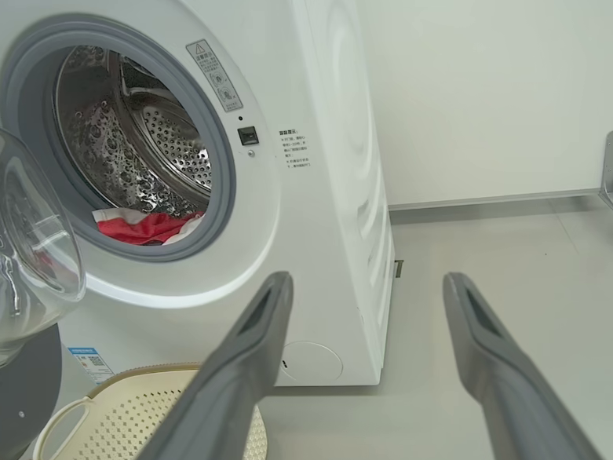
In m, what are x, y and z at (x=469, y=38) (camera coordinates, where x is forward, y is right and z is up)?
(0.843, 0.351, 0.411)

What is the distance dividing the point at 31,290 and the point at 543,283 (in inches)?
31.00

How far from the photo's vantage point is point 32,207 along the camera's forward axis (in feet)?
1.388

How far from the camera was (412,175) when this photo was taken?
1.016m

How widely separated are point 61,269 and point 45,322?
54 mm

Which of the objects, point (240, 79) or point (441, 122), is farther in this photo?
point (441, 122)

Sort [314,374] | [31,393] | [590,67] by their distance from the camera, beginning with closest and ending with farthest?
[31,393] < [314,374] < [590,67]

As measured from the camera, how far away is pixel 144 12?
44.1 centimetres

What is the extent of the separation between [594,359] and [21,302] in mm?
709

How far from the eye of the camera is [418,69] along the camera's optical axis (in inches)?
35.46

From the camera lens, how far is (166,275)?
596 mm

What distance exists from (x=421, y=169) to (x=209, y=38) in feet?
2.278

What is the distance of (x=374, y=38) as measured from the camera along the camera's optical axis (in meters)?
0.900

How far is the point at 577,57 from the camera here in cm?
78.8

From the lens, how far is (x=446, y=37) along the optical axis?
856mm

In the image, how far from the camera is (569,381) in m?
0.492

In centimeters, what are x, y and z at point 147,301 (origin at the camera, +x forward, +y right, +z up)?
(60.4, -23.8, -10.9)

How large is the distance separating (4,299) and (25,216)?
8.8 cm

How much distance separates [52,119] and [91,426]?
1.386ft

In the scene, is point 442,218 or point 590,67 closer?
point 590,67

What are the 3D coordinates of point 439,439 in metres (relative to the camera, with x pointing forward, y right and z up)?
(0.497, 0.186, -0.295)

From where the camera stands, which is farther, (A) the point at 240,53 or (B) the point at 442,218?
(B) the point at 442,218

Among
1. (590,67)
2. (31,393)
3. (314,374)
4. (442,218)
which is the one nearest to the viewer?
(31,393)
